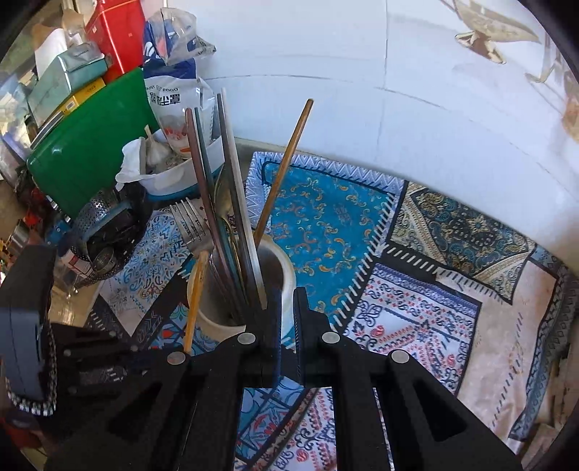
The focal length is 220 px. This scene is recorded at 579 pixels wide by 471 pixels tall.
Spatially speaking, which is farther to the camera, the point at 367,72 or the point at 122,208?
the point at 122,208

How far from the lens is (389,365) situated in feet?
0.197

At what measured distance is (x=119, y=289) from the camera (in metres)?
0.268

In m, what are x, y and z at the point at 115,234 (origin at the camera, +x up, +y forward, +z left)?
(0.008, 0.259, 0.245)

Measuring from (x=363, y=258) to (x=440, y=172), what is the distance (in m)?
0.143

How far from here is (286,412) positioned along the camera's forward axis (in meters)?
0.170

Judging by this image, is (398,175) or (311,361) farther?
(398,175)

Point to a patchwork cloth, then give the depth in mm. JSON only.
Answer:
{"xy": [416, 308], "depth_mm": 209}

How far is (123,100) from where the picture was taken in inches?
9.85

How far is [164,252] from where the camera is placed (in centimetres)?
29.4

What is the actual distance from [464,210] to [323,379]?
0.873 ft

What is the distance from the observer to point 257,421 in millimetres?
166

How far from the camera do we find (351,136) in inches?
9.78

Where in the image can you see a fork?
(190, 223)

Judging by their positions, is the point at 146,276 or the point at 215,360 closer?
the point at 215,360

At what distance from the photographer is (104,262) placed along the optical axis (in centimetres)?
24.7

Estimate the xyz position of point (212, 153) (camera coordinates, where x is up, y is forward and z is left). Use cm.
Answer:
(11.4, 27.0, 9.4)

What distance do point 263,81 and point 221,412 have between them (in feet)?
1.059

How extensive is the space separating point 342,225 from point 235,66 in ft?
0.883
